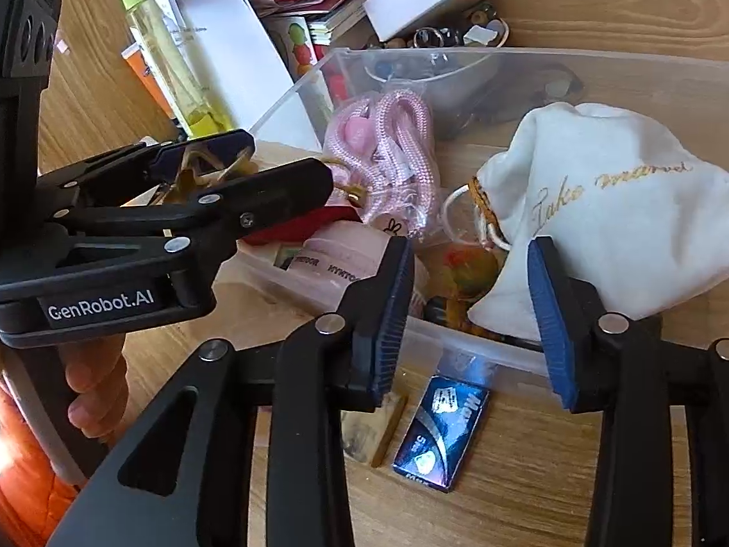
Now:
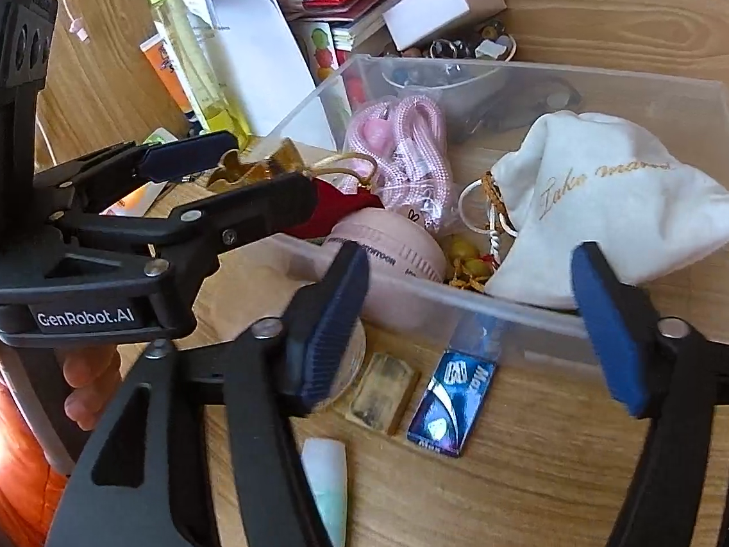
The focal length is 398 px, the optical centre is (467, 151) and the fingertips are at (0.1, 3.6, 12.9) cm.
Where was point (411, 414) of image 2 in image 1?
[397, 444]
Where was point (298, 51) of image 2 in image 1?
[274, 49]
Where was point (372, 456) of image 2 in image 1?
[357, 487]
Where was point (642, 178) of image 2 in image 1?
[651, 187]
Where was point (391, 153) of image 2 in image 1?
[372, 155]
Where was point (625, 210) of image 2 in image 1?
[631, 226]
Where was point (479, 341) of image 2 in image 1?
[469, 365]
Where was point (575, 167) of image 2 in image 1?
[570, 175]
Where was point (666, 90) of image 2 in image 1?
[675, 73]
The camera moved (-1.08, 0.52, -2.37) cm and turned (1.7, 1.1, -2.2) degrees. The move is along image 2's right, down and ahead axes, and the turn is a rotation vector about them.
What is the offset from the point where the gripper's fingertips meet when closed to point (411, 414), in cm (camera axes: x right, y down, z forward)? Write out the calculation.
Match in image 1: (397, 444)
Lens distortion: too large to triangulate
Estimated depth: about 15.2 cm
Right of the camera: about -2.6 cm
Down from the camera: about 12.0 cm
From the fingertips = (right, down, depth) - fingertips = (-2.6, 12.0, 15.2) - (0.1, 3.6, 12.9) = (-2.7, 8.4, 2.3) cm
If I closed now, would that point be between the fingertips? no
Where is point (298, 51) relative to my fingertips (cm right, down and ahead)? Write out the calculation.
Match in image 1: (274, 49)
Lens distortion: too large to triangulate
Estimated depth: about 26.1 cm
Right of the camera: about -12.2 cm
Down from the camera: about -7.2 cm
From the fingertips = (right, down, depth) - fingertips = (-12.2, -7.2, 26.1) - (0.1, 3.6, 12.9) = (-12.3, -10.8, 13.2) cm
If I closed now, would that point be between the fingertips? no
